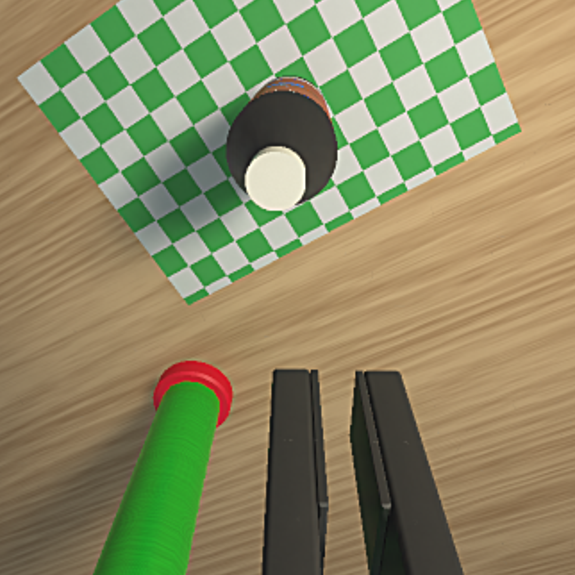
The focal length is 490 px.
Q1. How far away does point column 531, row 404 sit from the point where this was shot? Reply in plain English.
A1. That's 0.580 meters.

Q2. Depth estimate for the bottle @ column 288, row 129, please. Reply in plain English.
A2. Roughly 0.264 meters from the viewpoint.

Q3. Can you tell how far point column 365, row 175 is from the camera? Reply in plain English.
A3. Roughly 0.459 meters from the viewpoint.

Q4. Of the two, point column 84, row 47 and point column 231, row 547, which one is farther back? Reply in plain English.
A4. That's point column 231, row 547.

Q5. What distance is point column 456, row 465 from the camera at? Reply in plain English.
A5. It's about 0.629 meters away.

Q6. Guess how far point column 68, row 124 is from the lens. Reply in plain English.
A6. Around 0.446 meters.

